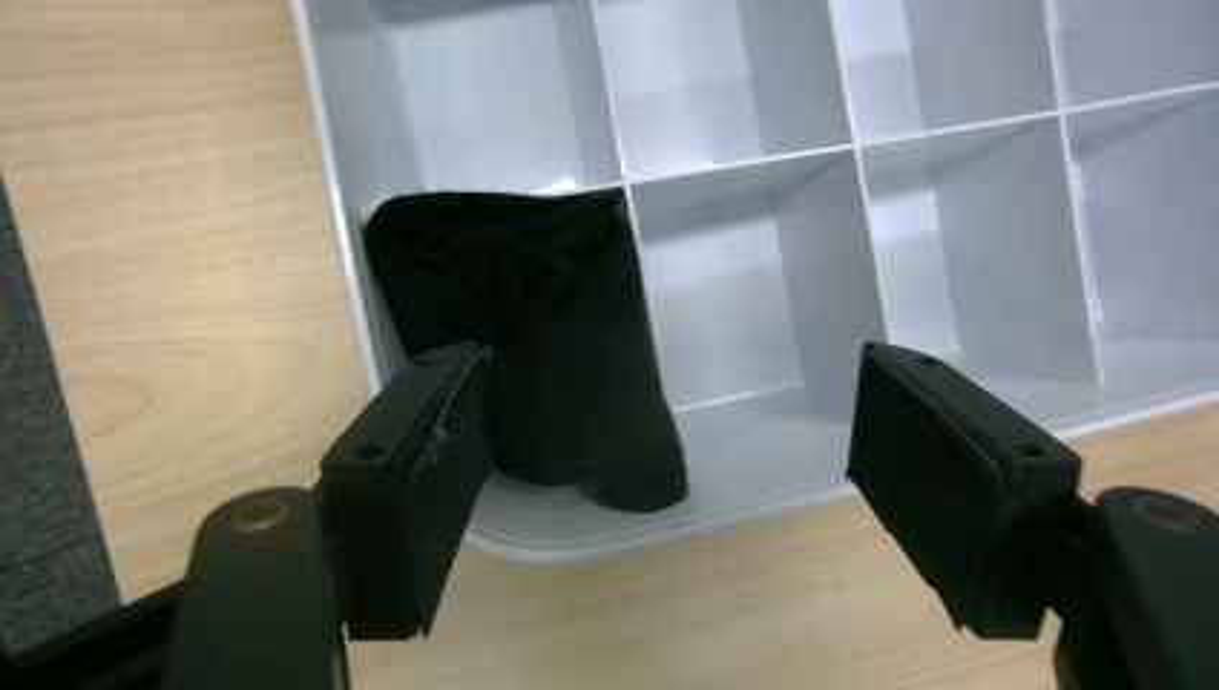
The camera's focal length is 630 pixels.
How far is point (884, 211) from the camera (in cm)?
22.0
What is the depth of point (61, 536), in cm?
75.9
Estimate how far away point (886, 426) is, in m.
0.09
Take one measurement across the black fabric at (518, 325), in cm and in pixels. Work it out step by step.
Actual size ≈ 7.2 cm
Endpoints: (488, 194), (555, 485)
Apparent size = √((555 - 488)² + (485 - 194)²) = 299 px
